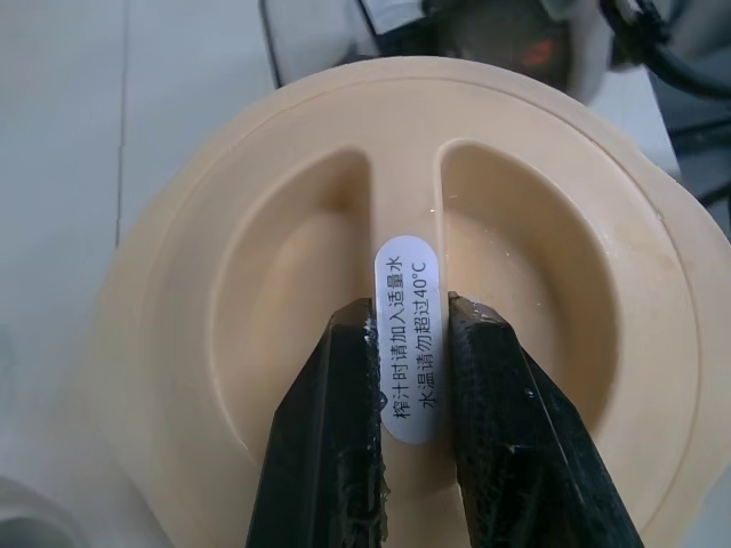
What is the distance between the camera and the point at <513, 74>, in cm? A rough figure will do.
12 cm
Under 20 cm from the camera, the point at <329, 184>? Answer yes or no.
yes
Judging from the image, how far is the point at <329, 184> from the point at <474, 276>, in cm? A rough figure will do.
4 cm
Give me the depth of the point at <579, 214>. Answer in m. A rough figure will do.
0.10 m
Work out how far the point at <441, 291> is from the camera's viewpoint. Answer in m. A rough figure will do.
0.09 m
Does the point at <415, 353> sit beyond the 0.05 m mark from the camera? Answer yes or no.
yes
